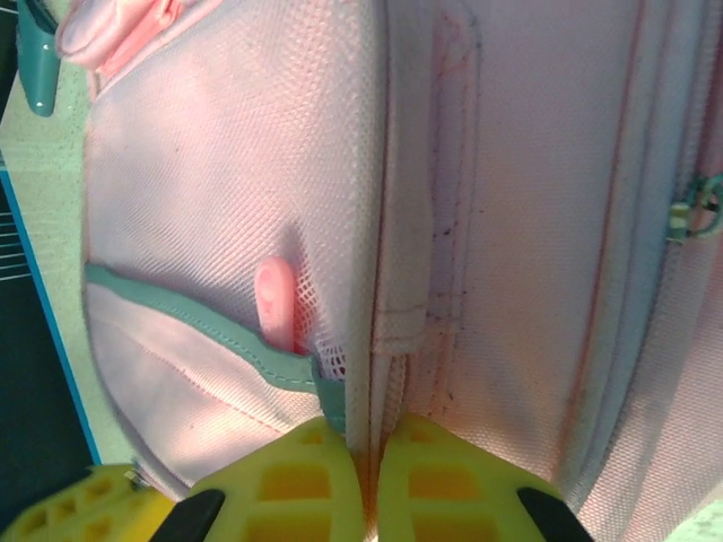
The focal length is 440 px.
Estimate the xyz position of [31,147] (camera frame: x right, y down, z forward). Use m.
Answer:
(-0.455, -0.176, 0.600)

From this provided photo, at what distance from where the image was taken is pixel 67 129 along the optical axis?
0.508 m

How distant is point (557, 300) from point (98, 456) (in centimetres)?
76.9

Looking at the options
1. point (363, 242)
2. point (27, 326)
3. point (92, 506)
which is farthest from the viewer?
point (27, 326)

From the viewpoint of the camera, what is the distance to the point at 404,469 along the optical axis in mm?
69

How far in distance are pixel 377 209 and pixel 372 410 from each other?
36 millimetres

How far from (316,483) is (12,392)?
827 mm

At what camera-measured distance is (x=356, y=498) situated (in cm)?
6.0

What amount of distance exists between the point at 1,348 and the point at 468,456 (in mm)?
852

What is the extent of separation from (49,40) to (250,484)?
585 mm

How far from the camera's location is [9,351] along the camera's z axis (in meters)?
0.693

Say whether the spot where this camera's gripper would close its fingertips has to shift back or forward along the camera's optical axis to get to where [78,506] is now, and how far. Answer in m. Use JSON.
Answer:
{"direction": "forward", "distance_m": 0.081}

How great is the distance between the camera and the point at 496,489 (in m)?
0.062

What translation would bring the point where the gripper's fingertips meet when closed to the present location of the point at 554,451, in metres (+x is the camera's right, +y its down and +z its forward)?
(0.044, 0.007, 0.012)

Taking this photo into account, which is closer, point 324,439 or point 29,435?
point 324,439

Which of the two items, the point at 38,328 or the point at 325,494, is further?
the point at 38,328

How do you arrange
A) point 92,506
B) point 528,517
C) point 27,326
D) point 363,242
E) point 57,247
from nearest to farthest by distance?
point 528,517 < point 363,242 < point 92,506 < point 57,247 < point 27,326

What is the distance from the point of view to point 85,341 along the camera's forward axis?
0.605 m

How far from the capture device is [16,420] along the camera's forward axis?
674mm

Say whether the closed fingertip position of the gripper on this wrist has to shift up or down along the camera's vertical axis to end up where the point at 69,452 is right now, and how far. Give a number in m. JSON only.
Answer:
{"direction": "down", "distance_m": 0.252}

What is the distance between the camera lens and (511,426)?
0.342ft

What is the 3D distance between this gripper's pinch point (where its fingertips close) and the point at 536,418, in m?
0.041

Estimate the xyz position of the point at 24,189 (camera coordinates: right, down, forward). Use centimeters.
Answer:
(-50.7, -12.9, 65.4)

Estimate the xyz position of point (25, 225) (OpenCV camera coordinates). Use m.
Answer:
(-0.528, -0.079, 0.683)

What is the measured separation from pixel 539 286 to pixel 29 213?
2.579 ft

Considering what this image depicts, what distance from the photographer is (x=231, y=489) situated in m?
0.063

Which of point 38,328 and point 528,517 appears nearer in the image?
point 528,517
